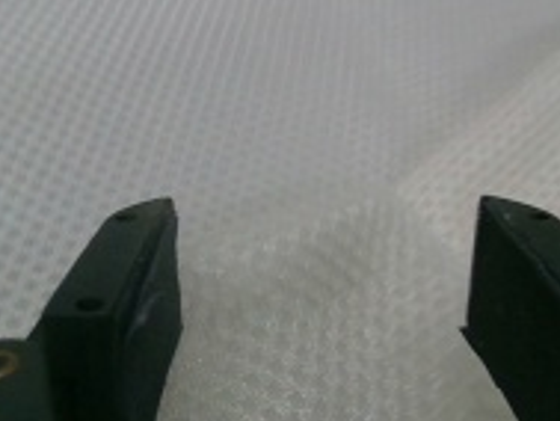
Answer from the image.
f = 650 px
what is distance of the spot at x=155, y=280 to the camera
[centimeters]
8.7 cm
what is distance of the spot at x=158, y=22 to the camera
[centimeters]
19.1 cm
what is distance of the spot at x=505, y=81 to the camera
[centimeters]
21.2 cm
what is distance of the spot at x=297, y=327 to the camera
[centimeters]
13.2 cm
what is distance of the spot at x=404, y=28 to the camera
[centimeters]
21.6 cm
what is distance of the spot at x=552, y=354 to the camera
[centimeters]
7.9 cm
